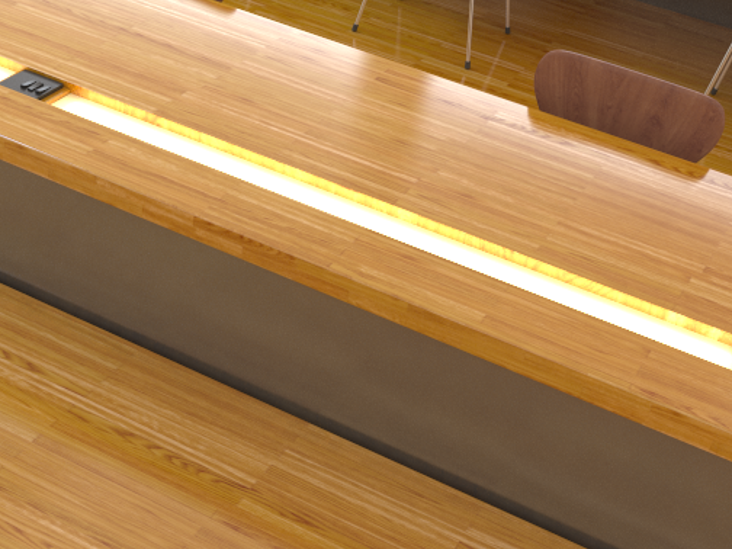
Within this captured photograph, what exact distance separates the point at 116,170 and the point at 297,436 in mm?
540

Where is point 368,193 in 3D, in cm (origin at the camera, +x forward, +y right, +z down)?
(221, 0, -14)

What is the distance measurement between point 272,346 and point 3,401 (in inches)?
17.8

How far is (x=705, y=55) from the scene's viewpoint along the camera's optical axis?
4479 mm

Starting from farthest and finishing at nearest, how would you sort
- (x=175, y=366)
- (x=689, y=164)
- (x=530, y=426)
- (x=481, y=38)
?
(x=481, y=38) → (x=689, y=164) → (x=175, y=366) → (x=530, y=426)

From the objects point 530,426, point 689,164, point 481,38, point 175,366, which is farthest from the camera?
point 481,38

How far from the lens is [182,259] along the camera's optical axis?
7.09 ft

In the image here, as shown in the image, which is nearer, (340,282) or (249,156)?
(340,282)

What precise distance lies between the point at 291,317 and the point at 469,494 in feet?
1.35

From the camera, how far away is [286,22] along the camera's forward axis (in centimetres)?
423

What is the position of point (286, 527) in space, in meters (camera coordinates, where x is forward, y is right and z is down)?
(1.97, -0.12, 0.39)

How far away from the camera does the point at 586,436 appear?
1.95 m

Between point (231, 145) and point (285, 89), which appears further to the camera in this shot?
point (285, 89)

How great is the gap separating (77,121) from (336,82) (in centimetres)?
54

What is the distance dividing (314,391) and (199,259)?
0.29m

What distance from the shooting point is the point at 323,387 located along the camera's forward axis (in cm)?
215

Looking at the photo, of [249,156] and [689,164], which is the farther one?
[689,164]

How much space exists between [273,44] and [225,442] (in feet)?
3.05

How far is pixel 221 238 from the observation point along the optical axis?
2.08 meters

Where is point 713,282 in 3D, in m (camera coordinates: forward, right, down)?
(2.13, 0.57, 0.01)

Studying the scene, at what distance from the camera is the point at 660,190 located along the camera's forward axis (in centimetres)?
237

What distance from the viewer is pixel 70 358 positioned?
87.7 inches

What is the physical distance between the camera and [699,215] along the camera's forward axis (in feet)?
7.58
